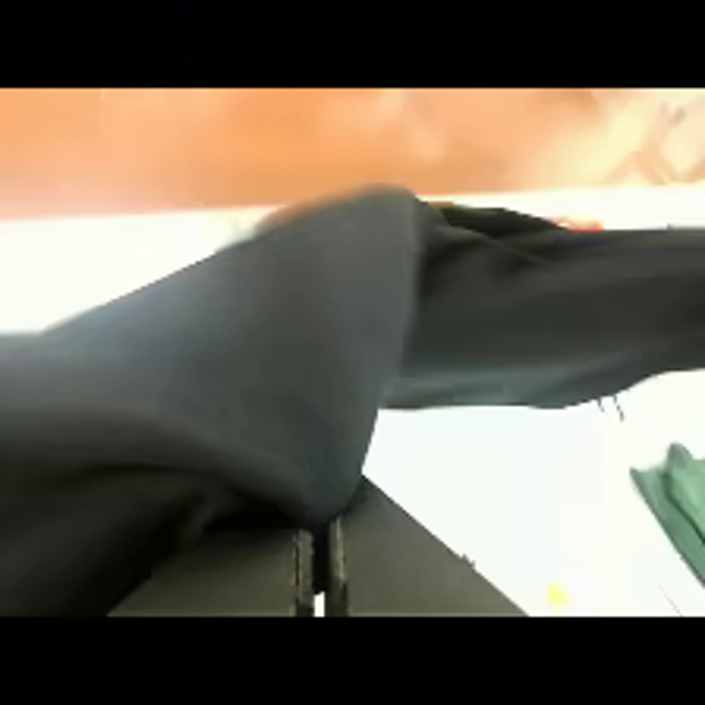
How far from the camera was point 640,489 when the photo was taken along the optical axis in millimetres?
1013

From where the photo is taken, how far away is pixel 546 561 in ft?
2.771

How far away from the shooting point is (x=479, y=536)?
81.6cm

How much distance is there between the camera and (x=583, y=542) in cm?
89.5

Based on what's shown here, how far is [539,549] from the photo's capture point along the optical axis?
85.0 cm

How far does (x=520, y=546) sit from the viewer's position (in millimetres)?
839

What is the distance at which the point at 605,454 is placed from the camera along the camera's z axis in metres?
1.024

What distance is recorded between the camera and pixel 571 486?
3.107ft

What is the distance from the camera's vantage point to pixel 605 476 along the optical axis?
3.267 feet
